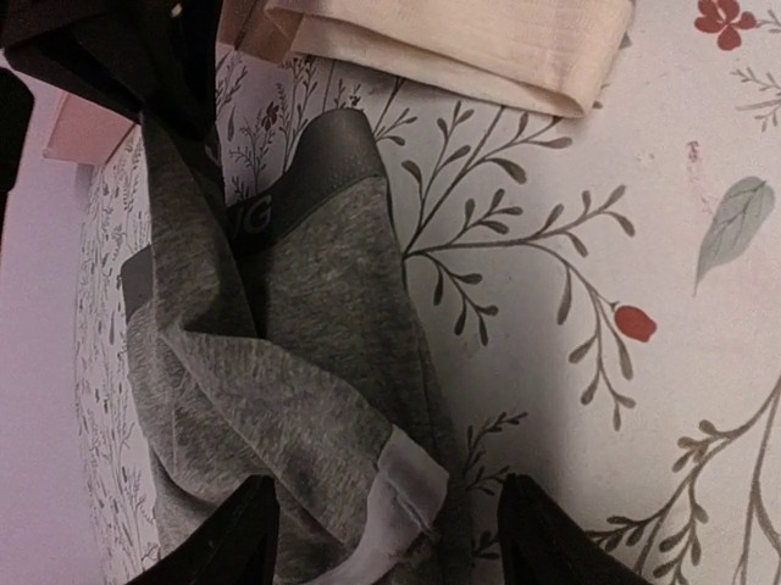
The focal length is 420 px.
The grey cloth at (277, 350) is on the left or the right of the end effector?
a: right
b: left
b

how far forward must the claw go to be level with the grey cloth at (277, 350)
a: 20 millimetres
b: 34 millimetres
b

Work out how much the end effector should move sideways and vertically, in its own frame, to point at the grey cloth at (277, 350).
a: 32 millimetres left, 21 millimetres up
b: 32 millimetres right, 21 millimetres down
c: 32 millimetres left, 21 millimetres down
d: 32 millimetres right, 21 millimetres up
a

